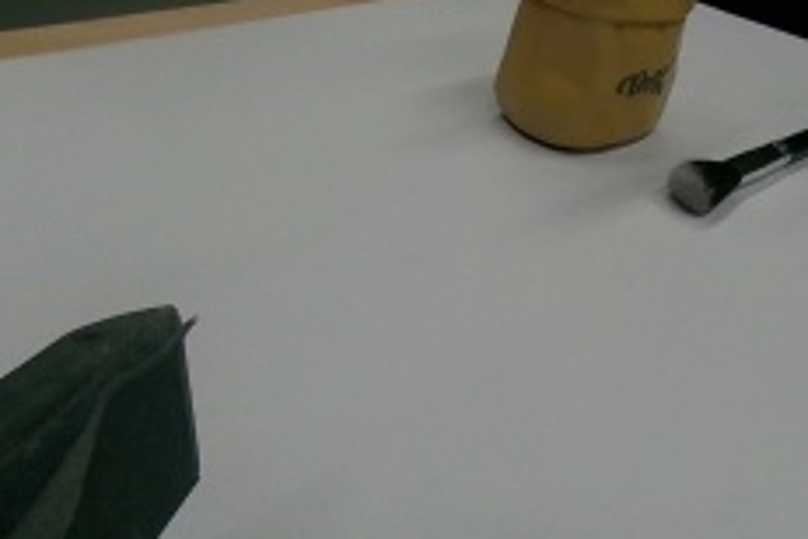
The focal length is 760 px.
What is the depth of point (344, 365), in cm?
21.8
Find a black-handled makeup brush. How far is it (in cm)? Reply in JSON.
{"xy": [704, 180], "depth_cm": 30.7}
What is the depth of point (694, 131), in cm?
38.5
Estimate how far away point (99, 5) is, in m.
1.568
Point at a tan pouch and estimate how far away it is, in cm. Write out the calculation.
Position in the image: (585, 71)
Edge pixels: (514, 24), (673, 68)
Size in the image = √((673 - 514)² + (68 - 24)²) = 165 px
Physical size ≈ 7.3 cm
Distance from the camera = focal length × physical size / size in the image = 760 × 7.3 / 165 = 33.6 cm
